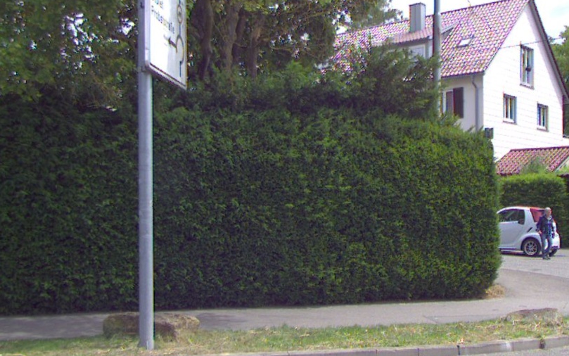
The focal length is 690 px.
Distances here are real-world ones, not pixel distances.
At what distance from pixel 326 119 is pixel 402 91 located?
6.19 ft

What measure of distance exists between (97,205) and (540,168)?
736 inches

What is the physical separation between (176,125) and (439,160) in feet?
15.6

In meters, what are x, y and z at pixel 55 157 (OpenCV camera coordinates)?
(-3.52, -0.30, 10.77)

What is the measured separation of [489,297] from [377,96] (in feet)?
13.3

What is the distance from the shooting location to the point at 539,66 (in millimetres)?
37125

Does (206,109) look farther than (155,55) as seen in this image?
Yes

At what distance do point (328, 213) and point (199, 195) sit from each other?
2197 mm

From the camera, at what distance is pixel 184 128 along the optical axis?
11.5 m

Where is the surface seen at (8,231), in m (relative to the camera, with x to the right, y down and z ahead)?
(-4.21, 0.80, 10.63)

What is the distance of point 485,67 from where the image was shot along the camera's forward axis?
3201 cm

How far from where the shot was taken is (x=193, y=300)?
11.3m

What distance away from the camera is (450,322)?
9421 mm

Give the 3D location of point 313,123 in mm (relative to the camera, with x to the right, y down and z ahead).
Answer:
(499, -898, 11932)

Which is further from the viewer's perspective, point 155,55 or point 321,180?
point 321,180

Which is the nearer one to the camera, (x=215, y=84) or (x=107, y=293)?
(x=107, y=293)

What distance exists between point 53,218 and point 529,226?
52.5ft

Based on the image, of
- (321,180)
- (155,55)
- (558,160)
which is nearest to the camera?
(155,55)

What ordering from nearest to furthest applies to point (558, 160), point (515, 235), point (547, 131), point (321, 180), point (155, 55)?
point (155, 55) < point (321, 180) < point (515, 235) < point (558, 160) < point (547, 131)

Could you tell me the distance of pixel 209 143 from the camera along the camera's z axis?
1153 centimetres

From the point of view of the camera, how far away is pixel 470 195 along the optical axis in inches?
494

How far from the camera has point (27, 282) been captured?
10.7 metres

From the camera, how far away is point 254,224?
11.5 meters
